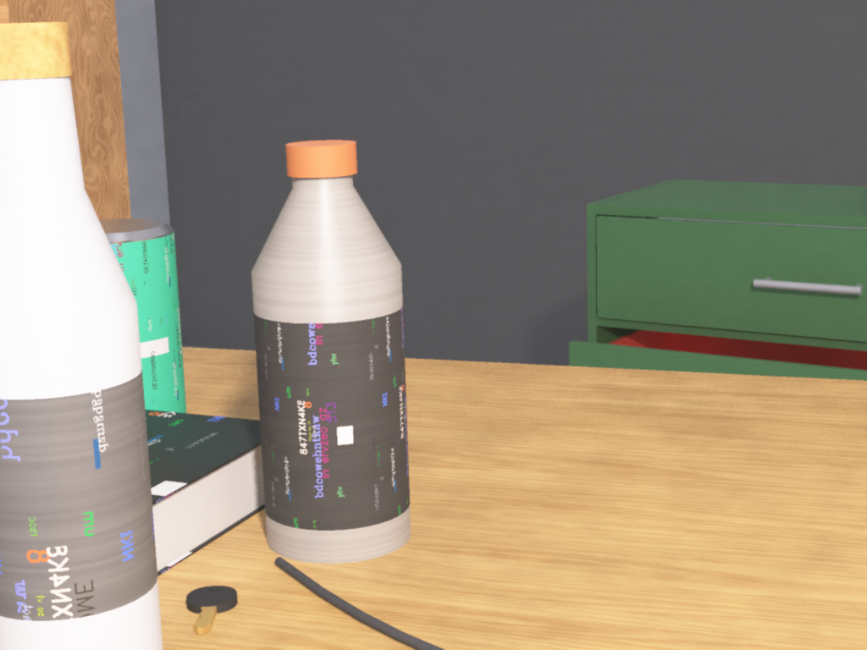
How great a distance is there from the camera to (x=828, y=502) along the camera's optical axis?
26.59 inches

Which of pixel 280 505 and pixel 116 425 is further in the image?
pixel 280 505

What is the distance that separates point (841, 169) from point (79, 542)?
11.557 feet

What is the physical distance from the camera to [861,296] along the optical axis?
1895 millimetres

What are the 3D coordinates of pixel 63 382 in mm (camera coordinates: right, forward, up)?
(-117, 455, -18)

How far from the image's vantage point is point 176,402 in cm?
79.4

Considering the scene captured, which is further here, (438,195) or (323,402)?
(438,195)

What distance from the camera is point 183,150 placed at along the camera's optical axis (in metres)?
4.926

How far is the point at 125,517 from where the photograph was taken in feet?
1.563

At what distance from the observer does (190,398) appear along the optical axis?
2.945 ft

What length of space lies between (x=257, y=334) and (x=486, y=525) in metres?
0.139

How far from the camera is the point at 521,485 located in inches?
28.08

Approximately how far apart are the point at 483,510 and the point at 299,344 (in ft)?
0.451

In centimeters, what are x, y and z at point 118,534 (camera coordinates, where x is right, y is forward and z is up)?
(-10.4, 47.5, -6.9)

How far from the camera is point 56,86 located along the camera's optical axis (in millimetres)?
455

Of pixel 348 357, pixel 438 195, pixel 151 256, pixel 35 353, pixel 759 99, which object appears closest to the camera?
pixel 35 353

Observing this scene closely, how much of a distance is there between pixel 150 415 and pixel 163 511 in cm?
13.1
